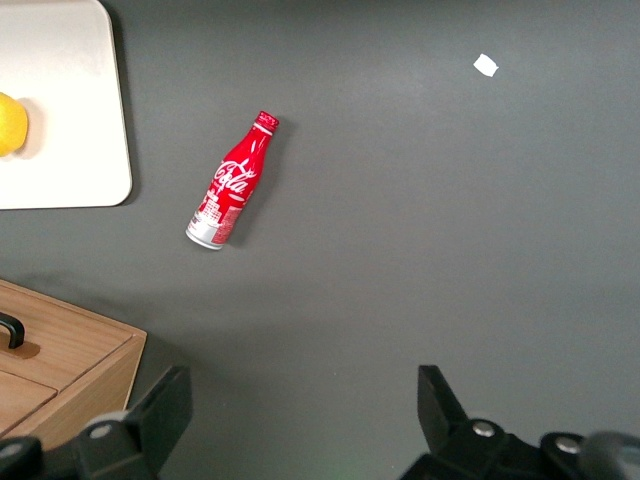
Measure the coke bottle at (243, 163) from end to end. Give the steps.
Actual size: about 18.7 cm
Edge pixels: (202, 244), (269, 114)
Size in pixels = sqrt((269 - 202)^2 + (244 - 114)^2) = 146 px
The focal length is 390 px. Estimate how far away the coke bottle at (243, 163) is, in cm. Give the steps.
Distance from the camera = focal length * actual size / size in pixels = 390 * 18.7 / 146 = 50.0 cm
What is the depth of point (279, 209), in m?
0.533
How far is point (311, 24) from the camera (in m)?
0.491
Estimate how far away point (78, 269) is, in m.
0.555
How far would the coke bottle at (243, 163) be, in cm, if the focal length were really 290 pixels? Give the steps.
Distance from the camera = focal length * actual size / size in pixels = 290 * 18.7 / 146 = 37.1 cm
